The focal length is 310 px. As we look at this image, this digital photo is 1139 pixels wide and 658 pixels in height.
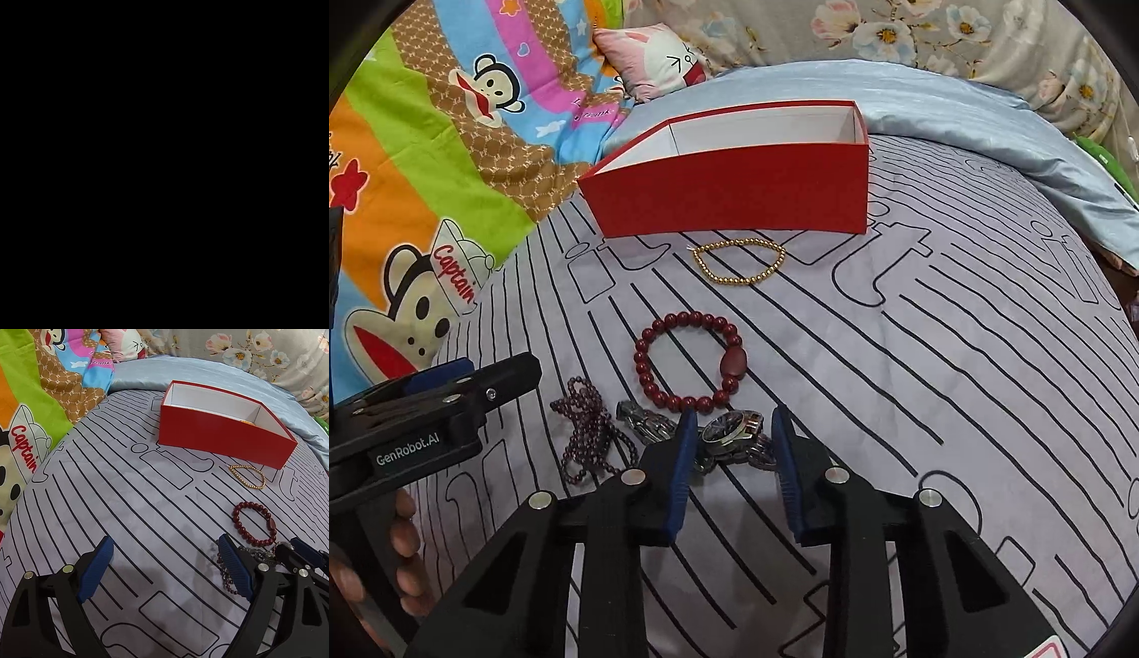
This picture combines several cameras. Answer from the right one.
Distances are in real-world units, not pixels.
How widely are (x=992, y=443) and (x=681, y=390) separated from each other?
151 mm

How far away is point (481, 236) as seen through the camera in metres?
0.286

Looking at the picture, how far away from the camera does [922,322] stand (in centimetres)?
14.5

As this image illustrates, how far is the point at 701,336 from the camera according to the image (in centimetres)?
17.1

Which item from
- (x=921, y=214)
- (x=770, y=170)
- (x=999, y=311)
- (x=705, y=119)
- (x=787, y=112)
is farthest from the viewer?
(x=705, y=119)

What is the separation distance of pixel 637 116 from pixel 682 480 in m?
0.724

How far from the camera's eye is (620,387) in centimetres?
16.0

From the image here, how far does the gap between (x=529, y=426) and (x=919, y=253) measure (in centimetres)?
26.8

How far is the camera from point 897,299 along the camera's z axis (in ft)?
0.517

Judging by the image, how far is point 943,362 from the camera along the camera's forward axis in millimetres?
129

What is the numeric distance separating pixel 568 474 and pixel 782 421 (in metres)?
0.111

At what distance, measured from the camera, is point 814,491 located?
0.073m

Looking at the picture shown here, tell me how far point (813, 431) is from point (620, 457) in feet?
0.295

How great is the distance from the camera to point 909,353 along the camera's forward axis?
137 mm

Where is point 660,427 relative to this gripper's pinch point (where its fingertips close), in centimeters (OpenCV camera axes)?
(-3.5, 0.3, 0.6)

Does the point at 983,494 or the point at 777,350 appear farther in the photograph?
the point at 777,350

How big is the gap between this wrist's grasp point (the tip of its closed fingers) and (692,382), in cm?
3.7

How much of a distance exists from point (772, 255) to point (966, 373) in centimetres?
13.7

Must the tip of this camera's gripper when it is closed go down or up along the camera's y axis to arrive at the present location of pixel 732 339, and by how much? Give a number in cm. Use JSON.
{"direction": "up", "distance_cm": 3.7}

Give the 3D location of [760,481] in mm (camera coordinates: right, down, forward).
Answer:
(10, 57, 118)

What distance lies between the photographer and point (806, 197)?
0.610 feet

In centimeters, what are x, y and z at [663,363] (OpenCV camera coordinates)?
(-3.9, 1.3, 16.5)

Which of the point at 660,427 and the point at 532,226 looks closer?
the point at 660,427

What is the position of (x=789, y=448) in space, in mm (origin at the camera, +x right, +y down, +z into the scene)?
(16, 33, 91)

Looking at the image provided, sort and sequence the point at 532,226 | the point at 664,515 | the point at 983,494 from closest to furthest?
the point at 664,515 < the point at 983,494 < the point at 532,226

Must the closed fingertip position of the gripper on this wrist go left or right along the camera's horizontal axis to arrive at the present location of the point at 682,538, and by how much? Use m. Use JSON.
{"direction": "left", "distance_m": 0.023}

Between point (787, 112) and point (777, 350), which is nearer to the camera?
point (777, 350)
